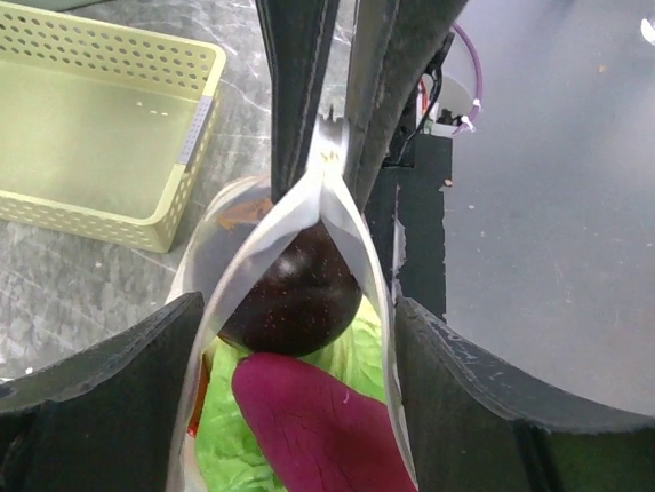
Along the viewing direction, how far away is the spot at x=508, y=426? Round it. Spell it out.
six centimetres
What distance is the spot at x=521, y=6 from the camera at? Round it. Spell it out.
sixty-nine centimetres
Distance of the spot at x=365, y=451 from the lens? Round it. Spell it out.
fifteen centimetres
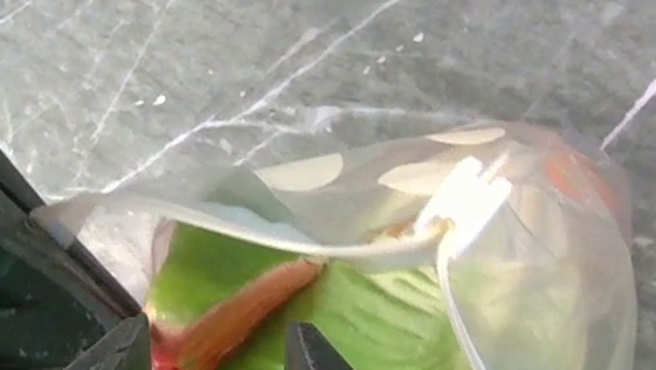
Along the viewing direction, how far away is the spot at x=30, y=299? Round it. Spell it out.
fifteen centimetres
What distance is the spot at x=303, y=270 from the camera at? Round it. Spell it out.
nineteen centimetres
Distance of the spot at x=96, y=106 from the lens? Round it. Spell it out.
forty-one centimetres
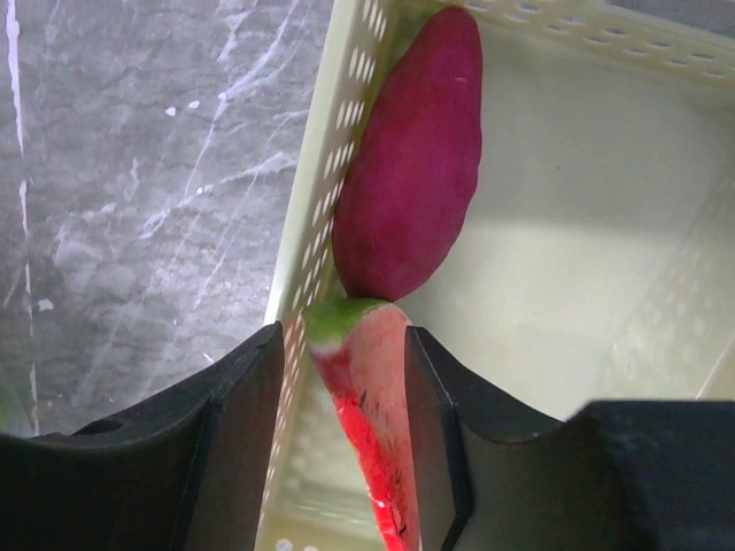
Along the viewing direction, how far away is the spot at x=80, y=126? Round it. Spell it out.
twenty-two centimetres
What distance is the spot at x=343, y=82 from the camera at? Round it. Spell it out.
thirteen centimetres
Distance of the spot at x=347, y=187 from the lens? Round it. Spell it out.
eighteen centimetres
